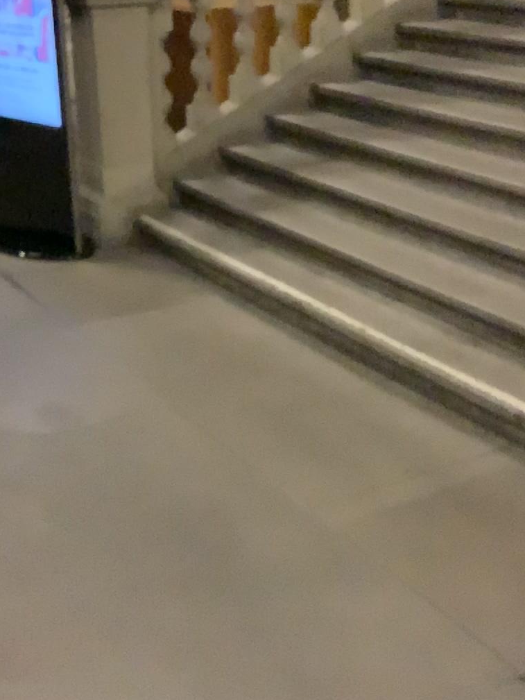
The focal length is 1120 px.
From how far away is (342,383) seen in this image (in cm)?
418

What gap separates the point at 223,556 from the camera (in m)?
3.08

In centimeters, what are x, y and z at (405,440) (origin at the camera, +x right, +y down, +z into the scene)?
(48, 30, 373)

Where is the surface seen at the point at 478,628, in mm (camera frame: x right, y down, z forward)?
(533, 687, 2757)

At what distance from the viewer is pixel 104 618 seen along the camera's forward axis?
2.81m

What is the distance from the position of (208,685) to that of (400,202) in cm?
285

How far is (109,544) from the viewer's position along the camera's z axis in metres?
3.13

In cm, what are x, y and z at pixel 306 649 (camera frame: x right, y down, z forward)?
(11, 72, 269)

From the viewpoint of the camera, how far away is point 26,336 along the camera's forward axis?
183 inches

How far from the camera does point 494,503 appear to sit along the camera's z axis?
10.9 ft

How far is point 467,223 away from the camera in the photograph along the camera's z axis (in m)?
4.64

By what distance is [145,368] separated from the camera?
4.32m

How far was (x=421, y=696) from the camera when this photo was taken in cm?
252
